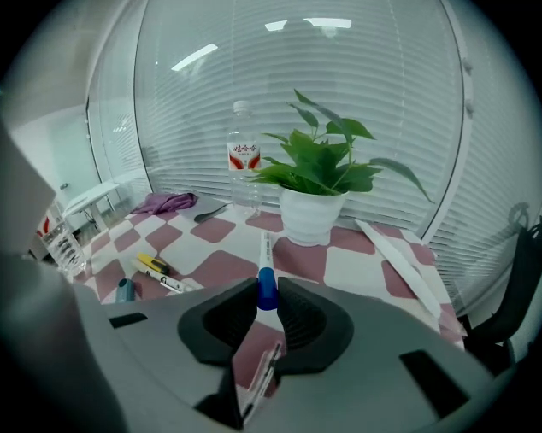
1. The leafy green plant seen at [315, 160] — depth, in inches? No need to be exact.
Approx. 5 inches
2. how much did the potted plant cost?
Can't tell the plant's price from a photo.
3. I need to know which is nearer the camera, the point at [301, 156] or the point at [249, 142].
The point at [301, 156]
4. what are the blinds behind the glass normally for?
They're used to block light and give privacy.
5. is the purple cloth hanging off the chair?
No, it's on the table.
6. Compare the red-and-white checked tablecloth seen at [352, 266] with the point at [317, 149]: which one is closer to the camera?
The point at [317, 149]
